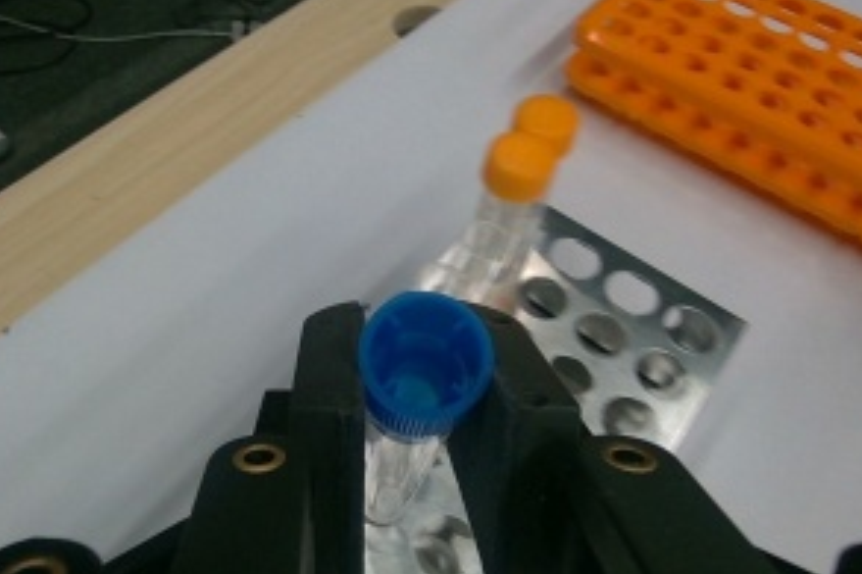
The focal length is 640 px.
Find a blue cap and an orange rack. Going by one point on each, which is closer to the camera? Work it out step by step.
Blue cap: at (428, 348), depth: about 9.5 cm
Orange rack: at (822, 104), depth: about 34.0 cm
Depths: 9.5 < 34.0
Closer: blue cap
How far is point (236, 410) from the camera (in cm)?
28.1
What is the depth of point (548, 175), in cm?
19.0
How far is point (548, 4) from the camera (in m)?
0.444
